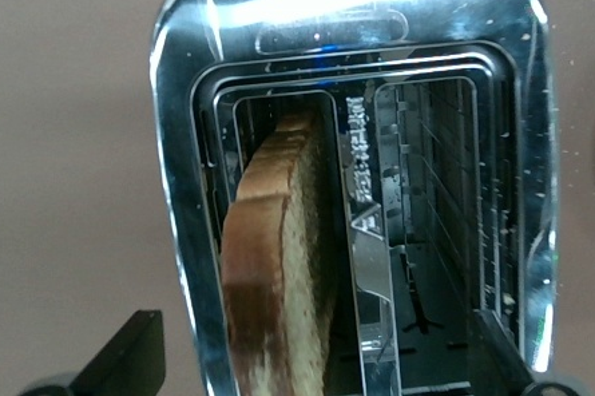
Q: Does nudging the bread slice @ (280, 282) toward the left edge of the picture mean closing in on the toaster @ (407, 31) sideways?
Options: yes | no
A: no
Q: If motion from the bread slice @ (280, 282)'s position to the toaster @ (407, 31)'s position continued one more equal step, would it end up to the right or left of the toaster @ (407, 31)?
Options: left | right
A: right
